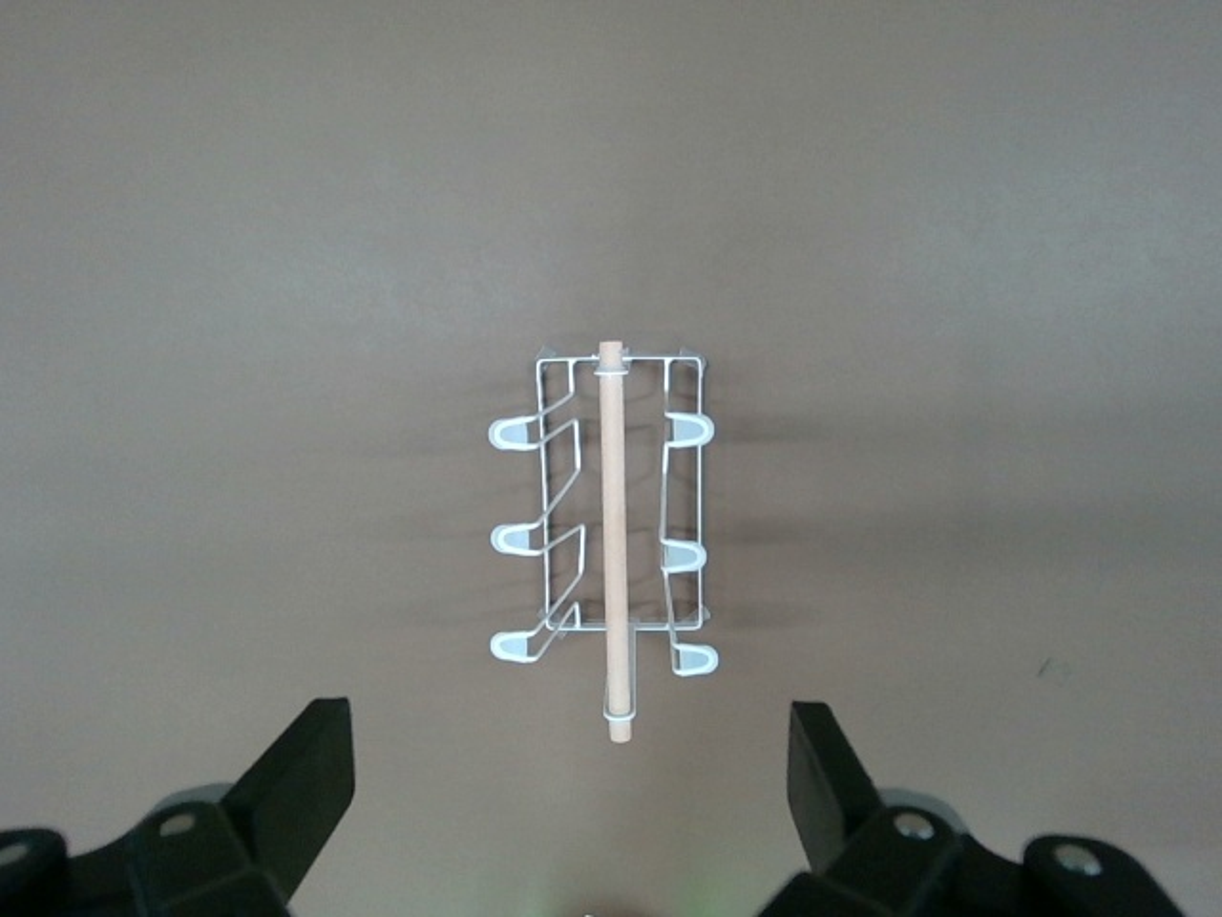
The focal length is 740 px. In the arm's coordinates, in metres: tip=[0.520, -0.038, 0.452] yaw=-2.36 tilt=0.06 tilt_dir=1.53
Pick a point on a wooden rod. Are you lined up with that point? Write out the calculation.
Wooden rod: pixel (613, 348)
Spot straight below the gripper: (619, 511)
Gap right in the picture: about -0.001 m
Gap up in the picture: about 0.095 m
Picture right, in the arm's axes = (cos(yaw), sin(yaw)) = (cos(-2.36), sin(-2.36)) = (-0.710, -0.704)
Picture up, in the arm's axes = (-sin(yaw), cos(yaw)) = (0.704, -0.710)
Move = gap right * picture right + gap up * picture up = -0.001 * (-0.710, -0.704) + 0.095 * (0.704, -0.710) = (0.068, -0.067) m
Goal = tip + move = (0.520, -0.038) + (0.068, -0.067) = (0.588, -0.105) m
Length of the move = sqrt(0.068^2 + (-0.067)^2) = 0.095 m
Lined up (within 0.02 m)? 0.095 >= 0.02, so no
